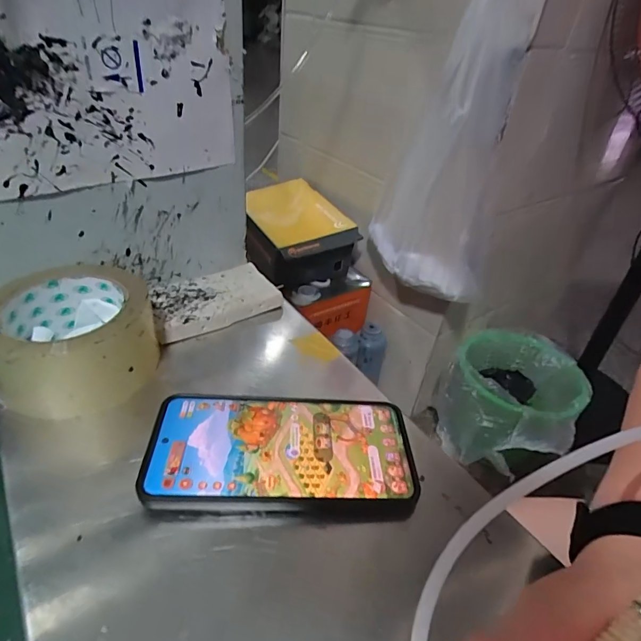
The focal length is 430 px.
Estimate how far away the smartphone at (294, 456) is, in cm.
27.0
